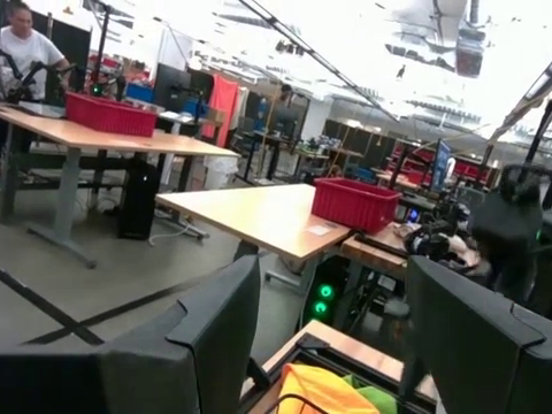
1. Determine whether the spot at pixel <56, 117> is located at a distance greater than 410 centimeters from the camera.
no
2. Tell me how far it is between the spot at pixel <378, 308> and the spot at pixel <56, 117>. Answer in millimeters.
2941 millimeters
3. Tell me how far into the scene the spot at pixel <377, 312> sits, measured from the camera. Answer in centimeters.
271.9 centimeters
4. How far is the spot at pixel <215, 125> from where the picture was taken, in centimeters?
528.7 centimeters
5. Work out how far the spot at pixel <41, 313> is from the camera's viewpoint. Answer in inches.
81.4 inches
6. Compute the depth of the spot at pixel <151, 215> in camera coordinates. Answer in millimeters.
3355 millimeters
